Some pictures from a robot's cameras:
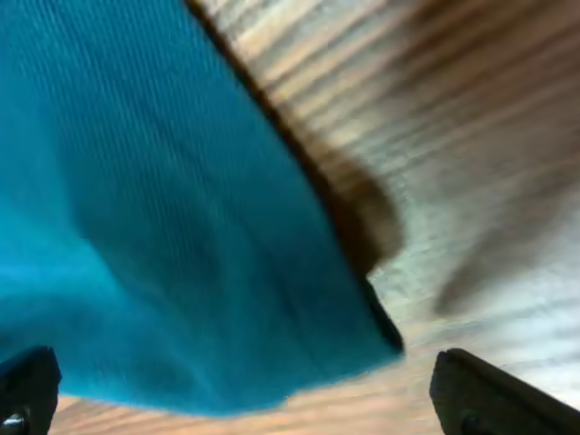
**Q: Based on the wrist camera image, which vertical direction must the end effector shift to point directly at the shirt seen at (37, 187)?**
up

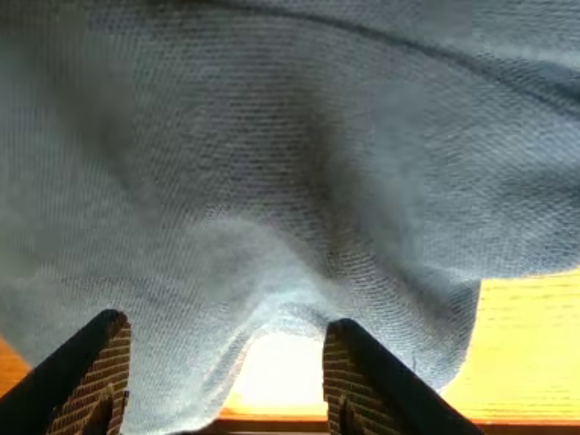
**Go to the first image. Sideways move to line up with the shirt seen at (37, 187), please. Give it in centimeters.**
5.3 to the left

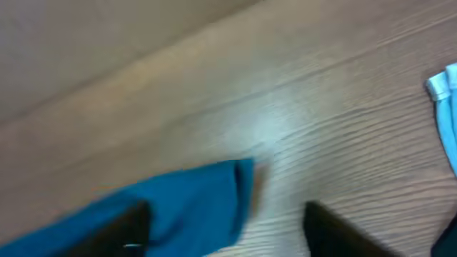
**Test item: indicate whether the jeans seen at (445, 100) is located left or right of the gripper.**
right

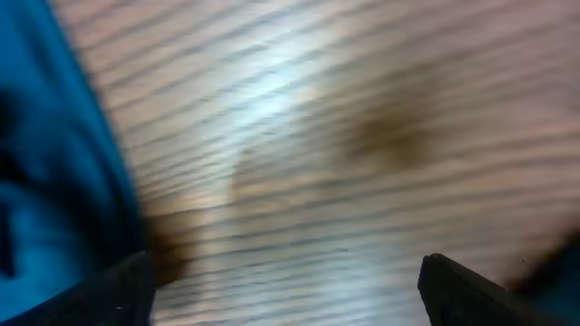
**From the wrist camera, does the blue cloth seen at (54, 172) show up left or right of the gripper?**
left

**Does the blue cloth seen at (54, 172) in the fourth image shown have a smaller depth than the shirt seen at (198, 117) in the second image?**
no

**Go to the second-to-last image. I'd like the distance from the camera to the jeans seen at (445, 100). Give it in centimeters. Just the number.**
32.8

